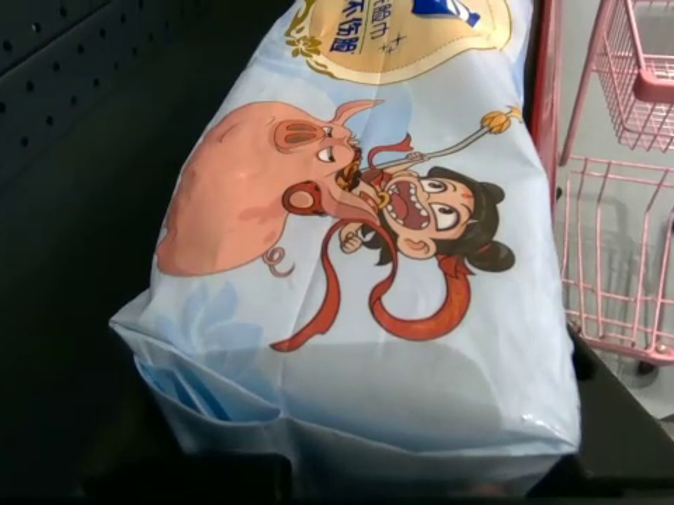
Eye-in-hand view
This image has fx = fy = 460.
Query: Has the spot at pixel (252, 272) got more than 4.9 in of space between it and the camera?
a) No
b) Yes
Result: a
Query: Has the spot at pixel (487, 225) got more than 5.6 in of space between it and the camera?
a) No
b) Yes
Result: a
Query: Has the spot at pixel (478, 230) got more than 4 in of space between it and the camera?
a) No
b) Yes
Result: a
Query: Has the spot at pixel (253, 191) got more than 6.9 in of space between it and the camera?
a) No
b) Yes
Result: a
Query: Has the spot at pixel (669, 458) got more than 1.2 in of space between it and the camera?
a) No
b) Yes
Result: b
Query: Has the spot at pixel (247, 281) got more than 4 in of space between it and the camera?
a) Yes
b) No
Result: b
